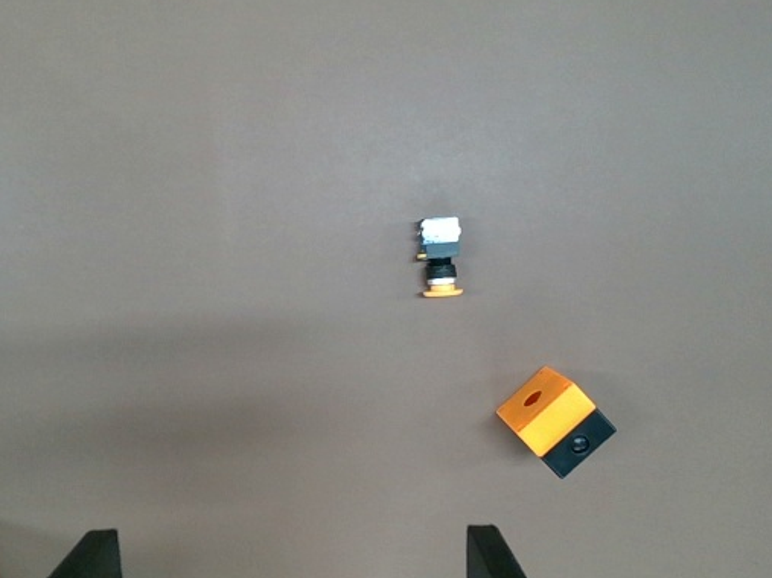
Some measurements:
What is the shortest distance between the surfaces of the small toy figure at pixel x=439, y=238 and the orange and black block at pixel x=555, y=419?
11.6 cm
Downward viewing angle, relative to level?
82°
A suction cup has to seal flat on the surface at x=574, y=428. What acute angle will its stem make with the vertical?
3°
